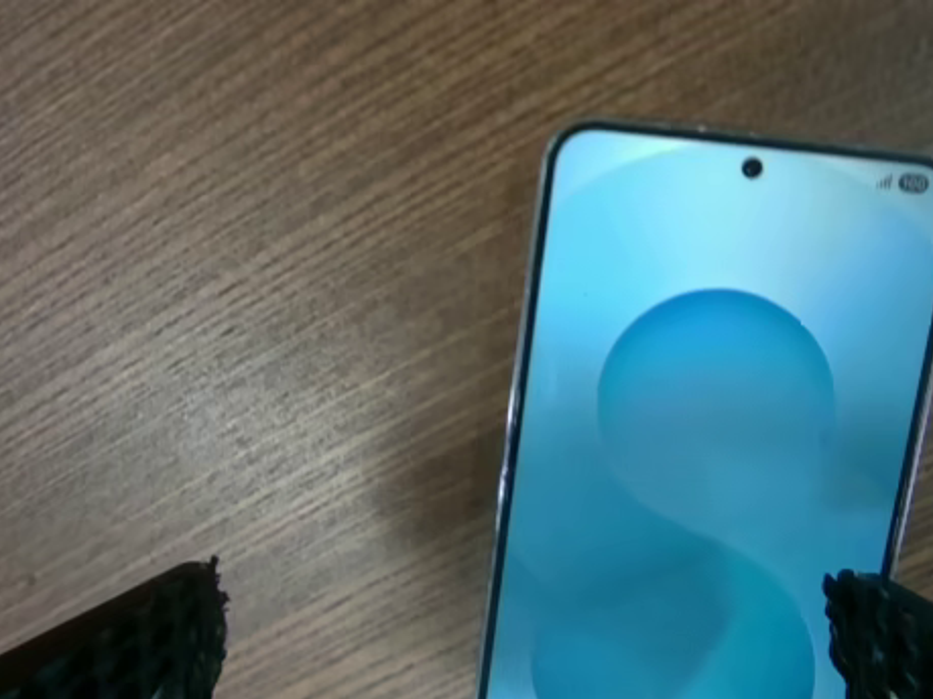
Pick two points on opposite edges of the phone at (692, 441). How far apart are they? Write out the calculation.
Actual span ≈ 7.1 cm
Opposite edges: (508, 415), (913, 473)
Span in pixels = sqrt((913 - 508)^2 + (473 - 415)^2) = 409 px
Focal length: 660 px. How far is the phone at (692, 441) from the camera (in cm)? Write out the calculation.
Distance from the camera = focal length * actual span / span in pixels = 660 * 7.1 / 409 = 11.5 cm
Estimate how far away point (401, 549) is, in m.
0.13
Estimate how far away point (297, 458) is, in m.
0.13
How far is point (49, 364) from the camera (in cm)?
13.5
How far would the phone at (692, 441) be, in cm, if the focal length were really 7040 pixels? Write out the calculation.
Distance from the camera = focal length * actual span / span in pixels = 7040 * 7.1 / 409 = 122.2 cm
